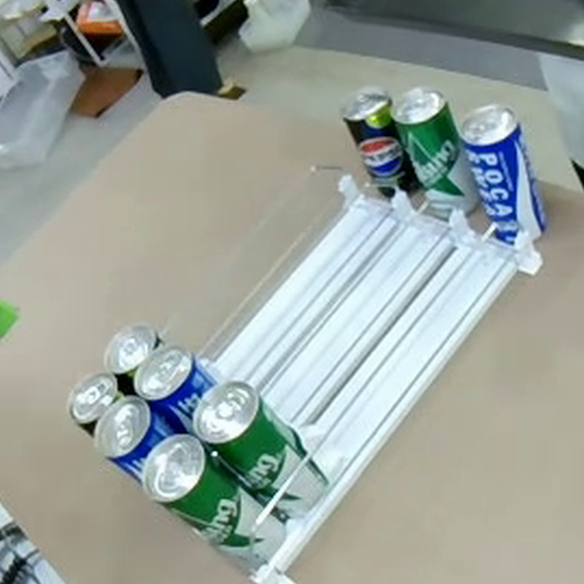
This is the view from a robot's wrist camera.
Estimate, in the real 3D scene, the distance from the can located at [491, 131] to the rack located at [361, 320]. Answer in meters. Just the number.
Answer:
0.22
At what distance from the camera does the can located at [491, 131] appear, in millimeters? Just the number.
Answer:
636
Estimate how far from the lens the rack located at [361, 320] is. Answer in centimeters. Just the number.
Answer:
74
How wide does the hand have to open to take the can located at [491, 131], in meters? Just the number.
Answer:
0.05
